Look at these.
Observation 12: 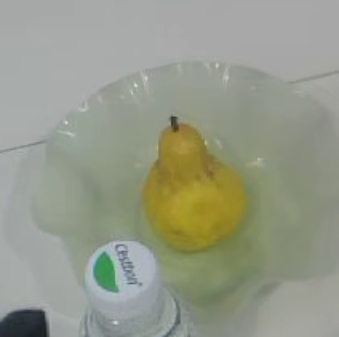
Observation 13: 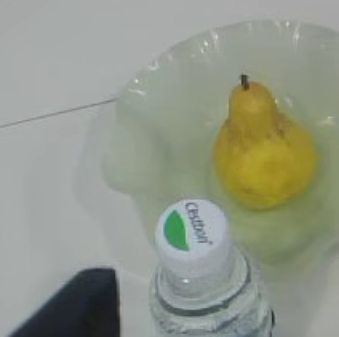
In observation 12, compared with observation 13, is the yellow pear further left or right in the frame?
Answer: left
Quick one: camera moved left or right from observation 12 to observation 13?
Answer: left
